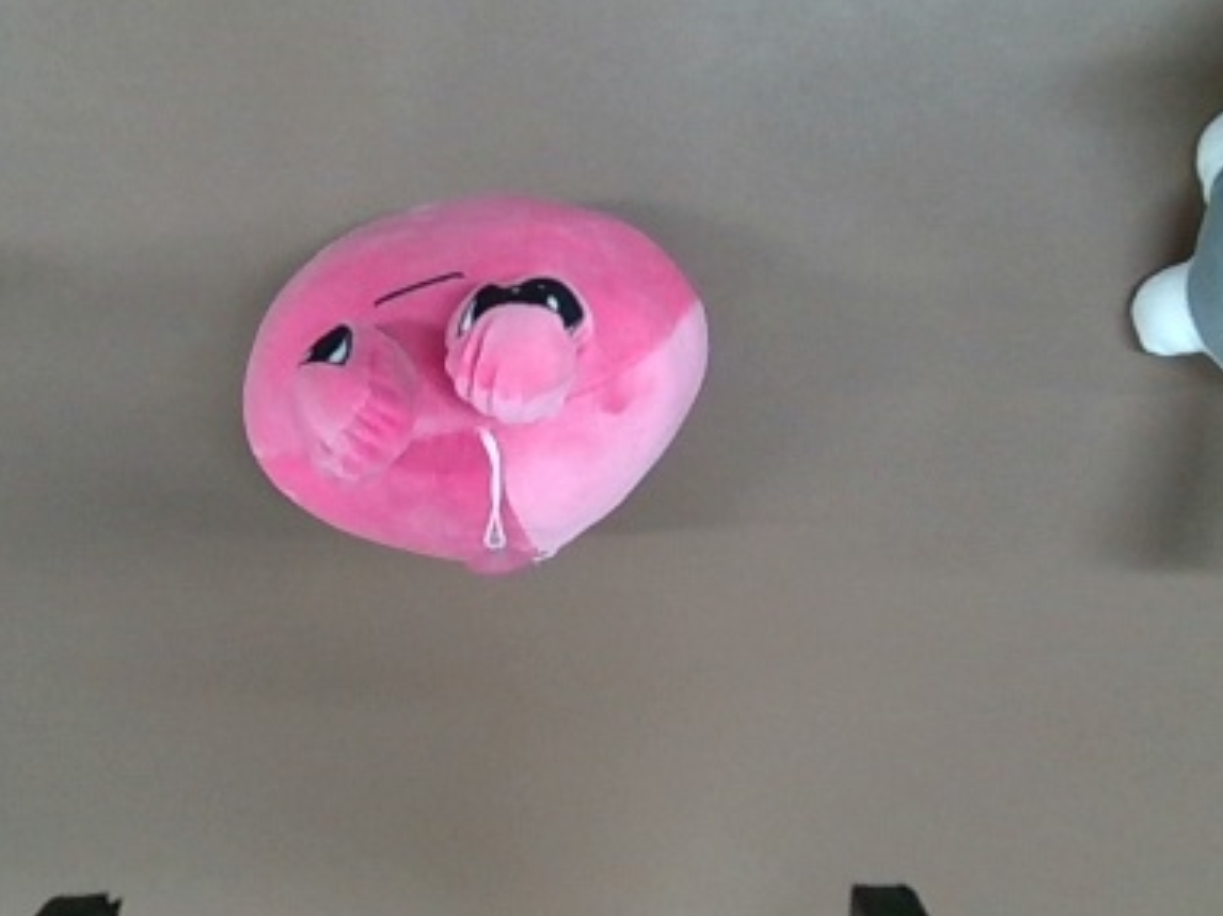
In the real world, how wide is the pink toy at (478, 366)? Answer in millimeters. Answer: 165
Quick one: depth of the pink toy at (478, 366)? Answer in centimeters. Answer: 39.5
